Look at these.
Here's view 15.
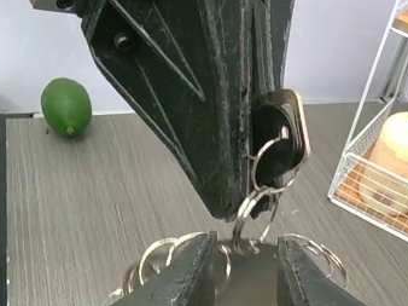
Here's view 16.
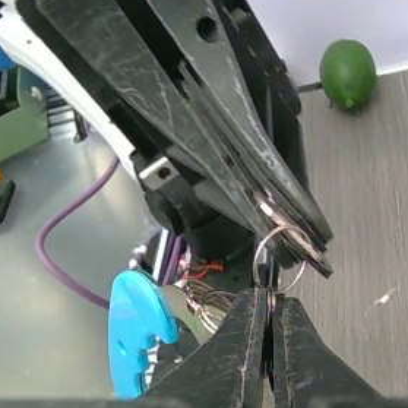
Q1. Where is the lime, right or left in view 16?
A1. right

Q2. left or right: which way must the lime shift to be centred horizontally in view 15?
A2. right

